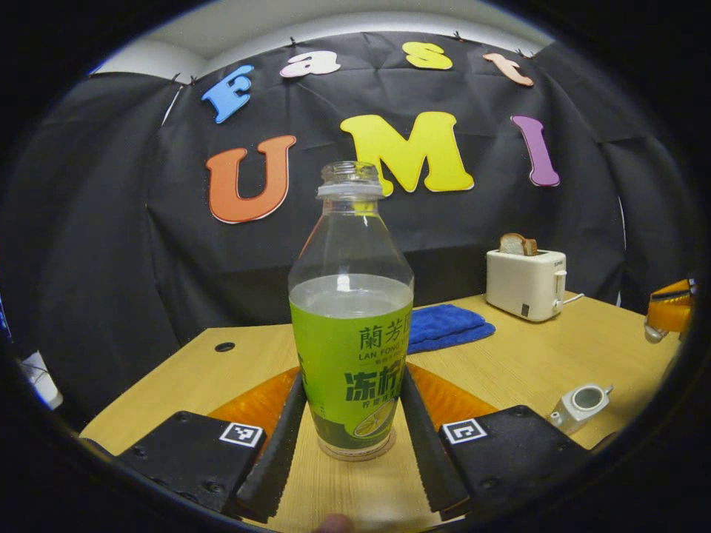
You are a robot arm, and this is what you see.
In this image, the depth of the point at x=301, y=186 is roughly 567 mm.
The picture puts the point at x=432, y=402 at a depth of 88 mm.
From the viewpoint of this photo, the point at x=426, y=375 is 114 mm away.
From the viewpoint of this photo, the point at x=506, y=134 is 513 mm away.
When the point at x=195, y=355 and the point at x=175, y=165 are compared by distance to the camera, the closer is the point at x=195, y=355.
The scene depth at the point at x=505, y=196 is 546 mm.
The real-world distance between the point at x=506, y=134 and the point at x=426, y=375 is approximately 801 mm.
